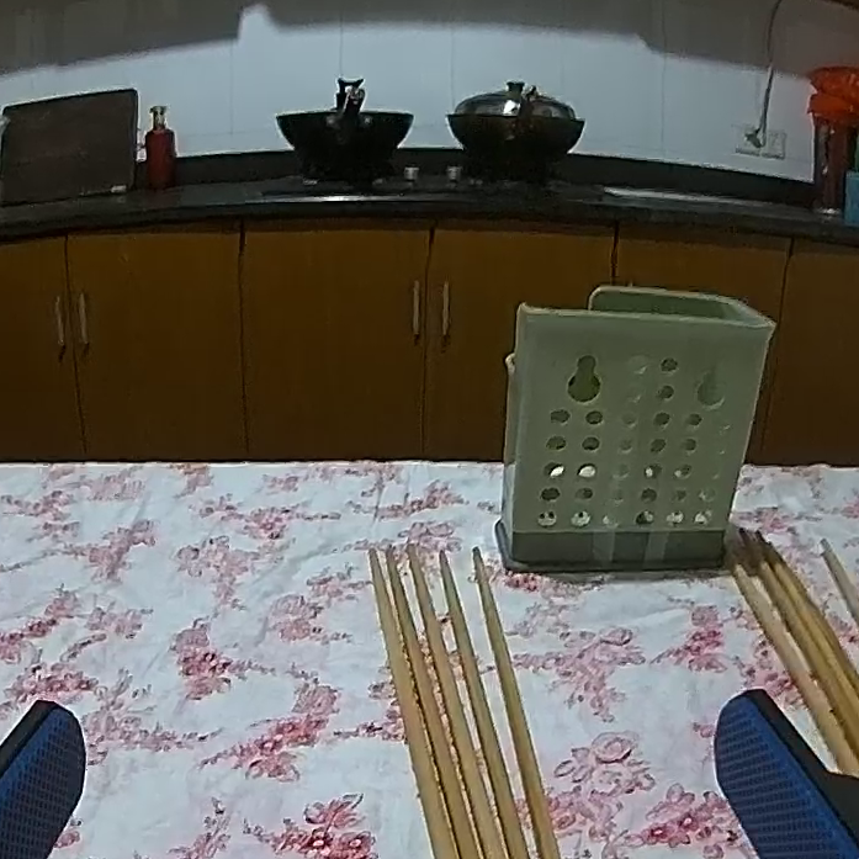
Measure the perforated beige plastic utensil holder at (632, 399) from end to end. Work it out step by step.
True size ≈ 15.6 cm
Edge pixels: (628, 569), (644, 290)
Apparent size = sqrt((644 - 628)^2 + (569 - 290)^2) = 279 px
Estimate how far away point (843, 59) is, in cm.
176.9
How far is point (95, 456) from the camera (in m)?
1.638
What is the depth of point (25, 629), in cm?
34.4
